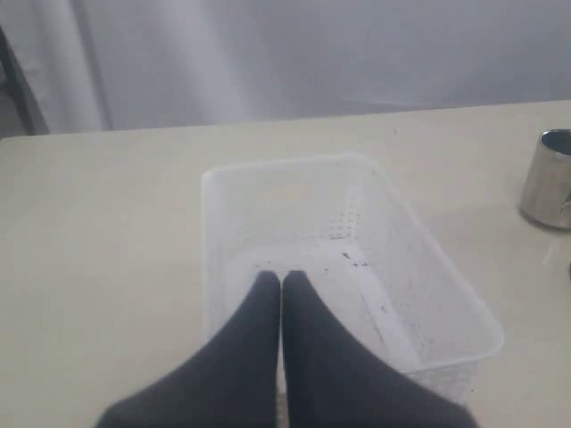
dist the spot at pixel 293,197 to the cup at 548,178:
9.4 in
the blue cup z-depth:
Can't see any blue cup
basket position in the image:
294,164
